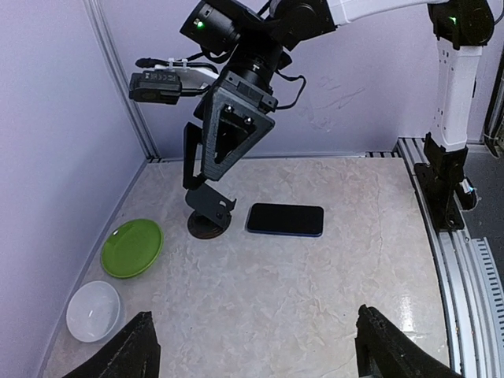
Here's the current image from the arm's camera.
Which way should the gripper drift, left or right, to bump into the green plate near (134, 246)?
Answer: left
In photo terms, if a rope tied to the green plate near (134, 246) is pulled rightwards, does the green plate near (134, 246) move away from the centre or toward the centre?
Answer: toward the centre
